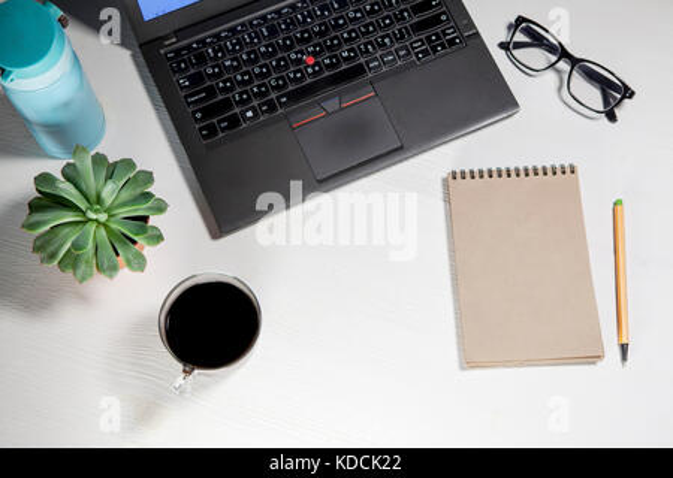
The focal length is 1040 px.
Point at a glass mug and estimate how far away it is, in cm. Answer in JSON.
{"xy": [208, 323], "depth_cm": 97.9}
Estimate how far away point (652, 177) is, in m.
1.066
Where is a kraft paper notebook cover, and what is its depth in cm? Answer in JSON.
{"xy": [522, 268], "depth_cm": 102.6}
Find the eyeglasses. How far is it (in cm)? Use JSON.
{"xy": [581, 73], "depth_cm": 109.8}
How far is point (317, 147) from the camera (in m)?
1.044
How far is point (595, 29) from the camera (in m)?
1.112
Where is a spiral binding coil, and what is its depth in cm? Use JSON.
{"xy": [513, 172], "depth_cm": 104.9}
